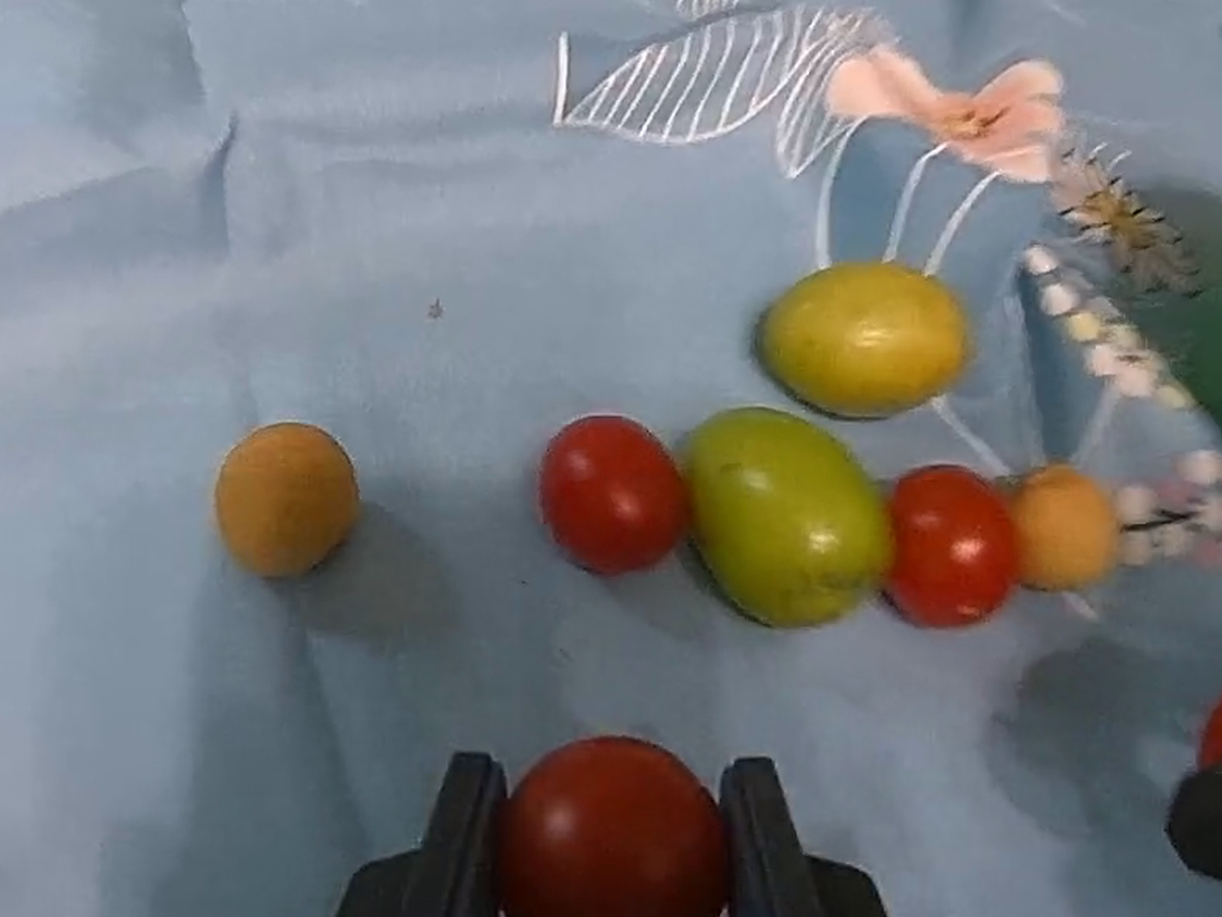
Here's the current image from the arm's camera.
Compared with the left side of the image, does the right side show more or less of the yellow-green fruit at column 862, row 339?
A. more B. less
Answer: A
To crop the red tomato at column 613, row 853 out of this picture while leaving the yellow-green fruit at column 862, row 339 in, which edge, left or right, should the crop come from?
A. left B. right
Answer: A
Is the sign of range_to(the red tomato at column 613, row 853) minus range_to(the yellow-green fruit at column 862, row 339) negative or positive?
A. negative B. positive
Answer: A
